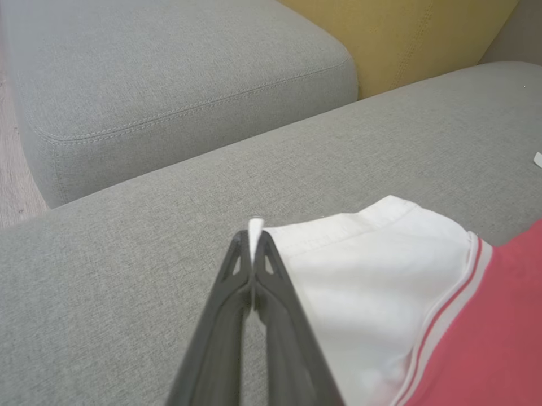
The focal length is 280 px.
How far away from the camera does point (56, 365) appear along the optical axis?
139 mm

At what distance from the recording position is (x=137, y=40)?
0.403m

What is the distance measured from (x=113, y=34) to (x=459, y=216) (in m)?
0.511

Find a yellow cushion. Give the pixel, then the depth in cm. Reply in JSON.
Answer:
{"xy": [398, 39], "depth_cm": 50.5}

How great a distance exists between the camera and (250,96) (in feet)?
1.348

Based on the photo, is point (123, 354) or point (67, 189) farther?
point (67, 189)

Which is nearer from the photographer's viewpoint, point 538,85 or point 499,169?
point 499,169

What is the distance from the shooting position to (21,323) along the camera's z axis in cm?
15.1

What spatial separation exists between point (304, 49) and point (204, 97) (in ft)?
0.673

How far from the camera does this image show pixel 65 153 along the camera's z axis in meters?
0.315

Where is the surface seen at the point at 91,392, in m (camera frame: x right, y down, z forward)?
(-0.095, 0.101, 0.132)

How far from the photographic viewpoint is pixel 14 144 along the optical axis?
73.6 centimetres

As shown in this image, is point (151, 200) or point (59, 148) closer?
point (151, 200)

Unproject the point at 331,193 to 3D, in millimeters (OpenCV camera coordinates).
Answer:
(50, -8, 236)

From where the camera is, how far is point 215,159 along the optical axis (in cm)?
28.0

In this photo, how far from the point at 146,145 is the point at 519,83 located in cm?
55.0

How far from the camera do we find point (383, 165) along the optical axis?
0.866ft

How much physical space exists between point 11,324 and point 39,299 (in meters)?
0.020
